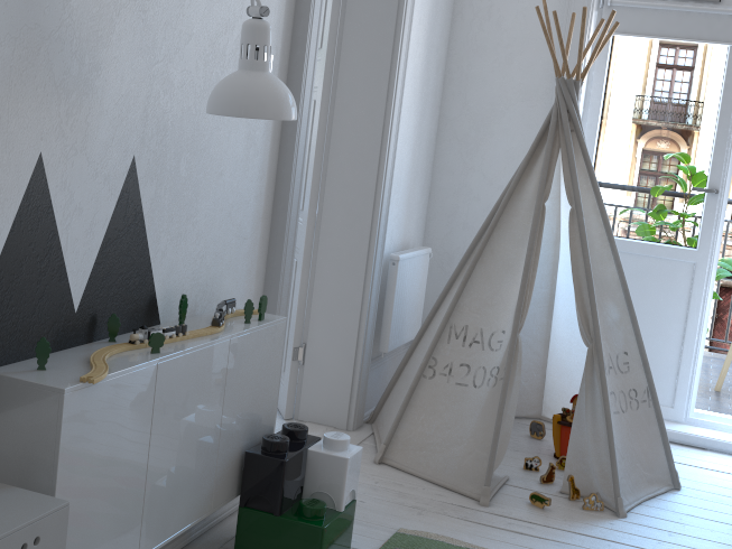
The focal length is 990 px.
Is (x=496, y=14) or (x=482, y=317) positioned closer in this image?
(x=482, y=317)

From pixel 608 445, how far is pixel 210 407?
1.55 m

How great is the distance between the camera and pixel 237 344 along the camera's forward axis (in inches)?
97.6

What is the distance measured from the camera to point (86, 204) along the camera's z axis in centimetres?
210

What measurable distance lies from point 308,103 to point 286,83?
10cm

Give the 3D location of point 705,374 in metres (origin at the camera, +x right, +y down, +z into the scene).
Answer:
(1.93, 0.57, 5.60)

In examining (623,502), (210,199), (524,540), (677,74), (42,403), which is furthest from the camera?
(677,74)

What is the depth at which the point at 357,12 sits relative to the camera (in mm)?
3692

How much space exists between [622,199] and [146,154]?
8.68 ft

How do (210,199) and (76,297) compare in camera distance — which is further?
(210,199)

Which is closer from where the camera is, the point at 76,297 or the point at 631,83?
the point at 76,297

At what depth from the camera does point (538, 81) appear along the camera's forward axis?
4.29 meters

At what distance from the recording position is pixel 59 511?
1.74 meters

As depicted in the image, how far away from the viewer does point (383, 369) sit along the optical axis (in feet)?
13.8

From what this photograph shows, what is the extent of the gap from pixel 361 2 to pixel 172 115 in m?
1.54

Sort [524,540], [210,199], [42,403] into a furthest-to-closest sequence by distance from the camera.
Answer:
[524,540], [210,199], [42,403]

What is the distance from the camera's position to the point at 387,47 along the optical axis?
12.0ft

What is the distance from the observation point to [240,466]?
8.59ft

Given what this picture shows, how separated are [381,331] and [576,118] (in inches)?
44.4

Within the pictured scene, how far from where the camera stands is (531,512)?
3.23 m

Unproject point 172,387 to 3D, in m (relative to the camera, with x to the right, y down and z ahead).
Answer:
(-0.42, 0.25, 2.21)

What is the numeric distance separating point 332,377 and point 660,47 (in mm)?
2007

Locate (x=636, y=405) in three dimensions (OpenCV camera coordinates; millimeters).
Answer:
(981, 474, 3588)
